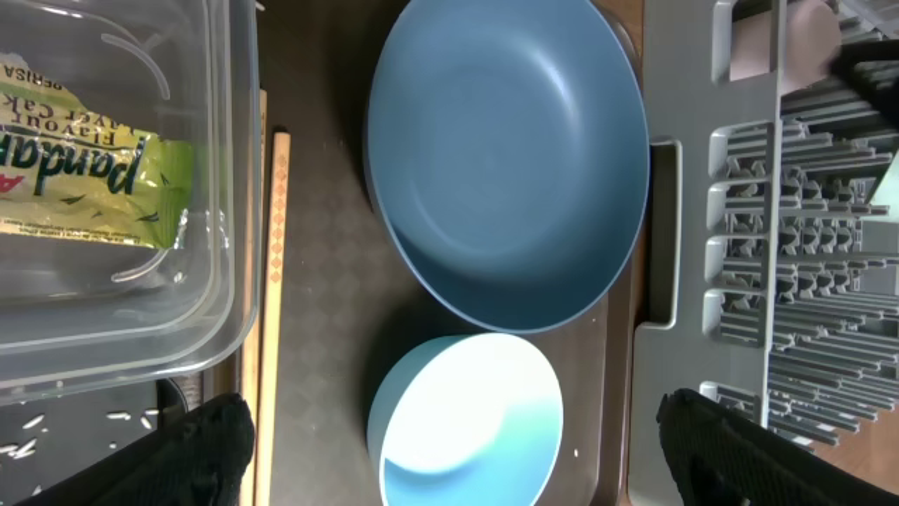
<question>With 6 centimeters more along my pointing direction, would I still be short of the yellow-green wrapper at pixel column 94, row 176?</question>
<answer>Yes.</answer>
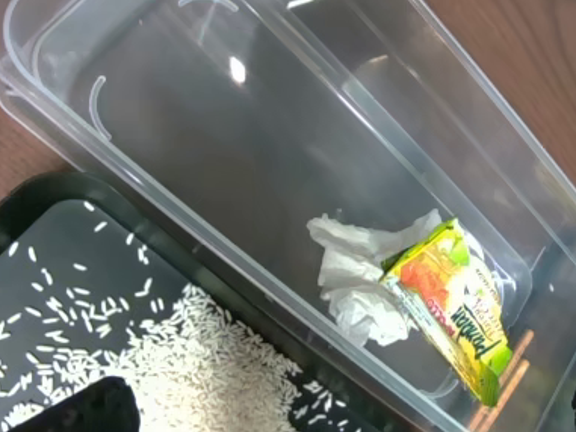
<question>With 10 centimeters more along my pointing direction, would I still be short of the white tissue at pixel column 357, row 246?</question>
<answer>Yes.</answer>
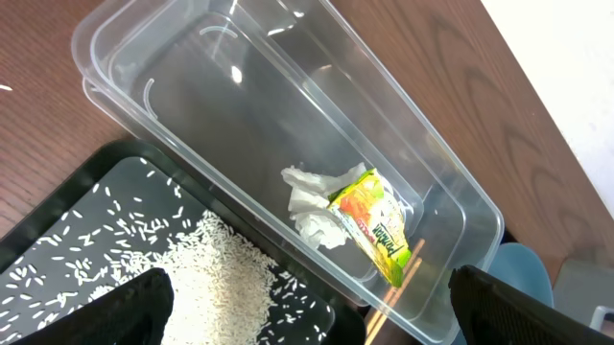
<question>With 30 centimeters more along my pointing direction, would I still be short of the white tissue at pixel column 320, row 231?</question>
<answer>No.</answer>
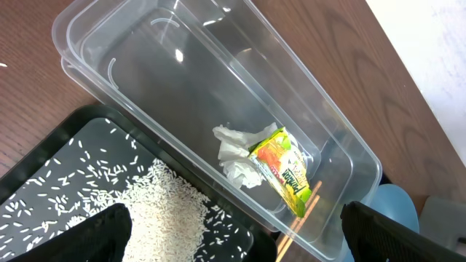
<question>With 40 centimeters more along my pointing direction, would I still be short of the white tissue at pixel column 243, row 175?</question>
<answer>No.</answer>
